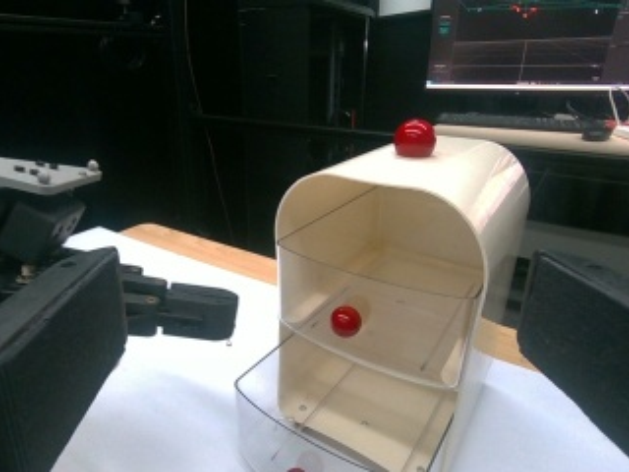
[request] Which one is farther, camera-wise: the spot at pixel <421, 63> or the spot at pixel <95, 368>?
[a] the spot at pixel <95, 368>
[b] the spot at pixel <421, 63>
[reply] [b] the spot at pixel <421, 63>
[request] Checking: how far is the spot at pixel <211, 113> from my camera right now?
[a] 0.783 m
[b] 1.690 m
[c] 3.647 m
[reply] [b] 1.690 m
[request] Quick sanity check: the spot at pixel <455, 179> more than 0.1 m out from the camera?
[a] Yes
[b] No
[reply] [a] Yes
